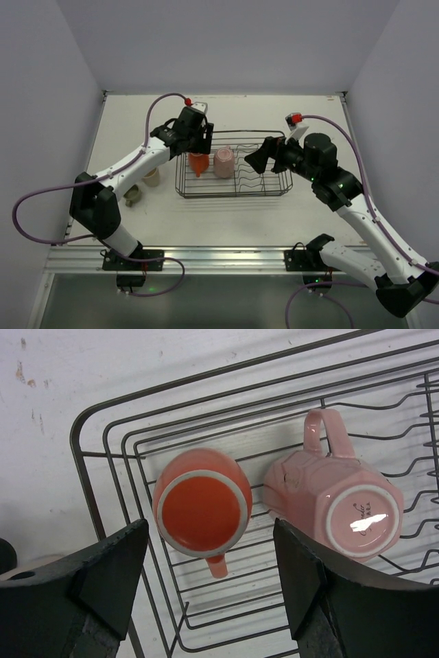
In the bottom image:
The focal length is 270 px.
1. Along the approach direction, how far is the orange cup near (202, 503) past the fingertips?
Something like 2.9 cm.
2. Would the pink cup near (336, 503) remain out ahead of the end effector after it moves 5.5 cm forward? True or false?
False.
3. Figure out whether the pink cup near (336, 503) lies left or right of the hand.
Confirmed: right.
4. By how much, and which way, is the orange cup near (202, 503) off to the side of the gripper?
0.5 cm to the left, more or less.
